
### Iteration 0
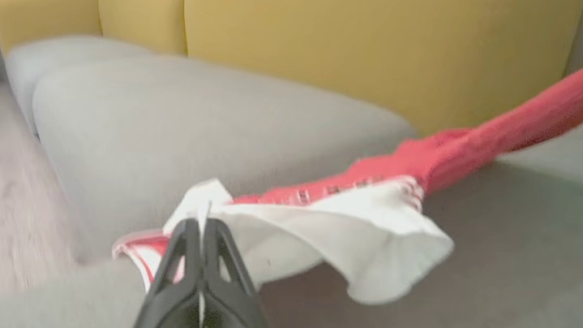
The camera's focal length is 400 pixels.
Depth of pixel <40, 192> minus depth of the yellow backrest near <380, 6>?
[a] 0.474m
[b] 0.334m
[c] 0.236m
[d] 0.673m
b
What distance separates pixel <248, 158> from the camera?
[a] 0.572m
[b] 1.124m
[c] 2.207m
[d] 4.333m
a
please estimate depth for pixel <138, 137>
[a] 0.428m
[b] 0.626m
b

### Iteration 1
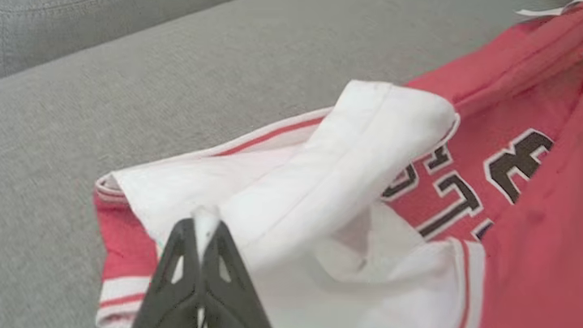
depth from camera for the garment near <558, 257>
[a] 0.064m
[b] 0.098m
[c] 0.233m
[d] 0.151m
c
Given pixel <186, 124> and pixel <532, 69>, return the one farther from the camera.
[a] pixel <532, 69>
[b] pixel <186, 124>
a
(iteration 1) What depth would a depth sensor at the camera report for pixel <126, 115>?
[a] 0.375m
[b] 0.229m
b

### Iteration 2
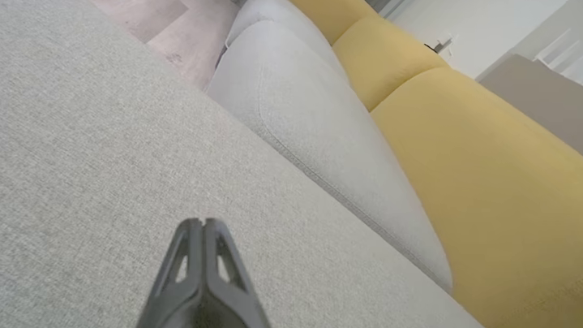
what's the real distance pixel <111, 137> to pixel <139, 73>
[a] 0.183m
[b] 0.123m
b
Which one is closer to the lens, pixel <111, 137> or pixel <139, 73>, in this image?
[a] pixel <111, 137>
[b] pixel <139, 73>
a
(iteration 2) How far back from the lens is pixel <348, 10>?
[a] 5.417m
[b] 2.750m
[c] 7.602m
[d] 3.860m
b
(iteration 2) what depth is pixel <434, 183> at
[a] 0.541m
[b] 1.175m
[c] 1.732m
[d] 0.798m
b

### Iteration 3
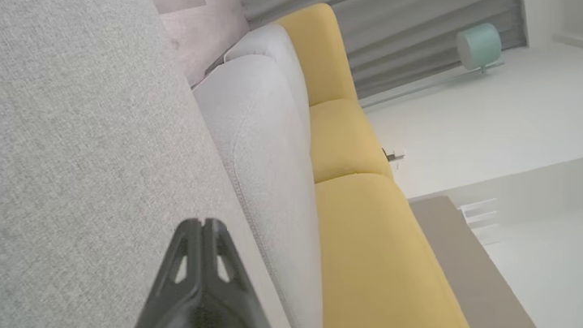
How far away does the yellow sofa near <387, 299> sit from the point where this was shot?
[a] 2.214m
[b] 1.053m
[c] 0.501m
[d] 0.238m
b
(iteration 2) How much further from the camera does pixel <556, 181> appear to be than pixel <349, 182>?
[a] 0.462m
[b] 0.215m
b
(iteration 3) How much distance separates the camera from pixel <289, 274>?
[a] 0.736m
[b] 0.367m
a
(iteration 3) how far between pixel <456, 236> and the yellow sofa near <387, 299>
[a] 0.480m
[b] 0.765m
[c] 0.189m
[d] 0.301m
b
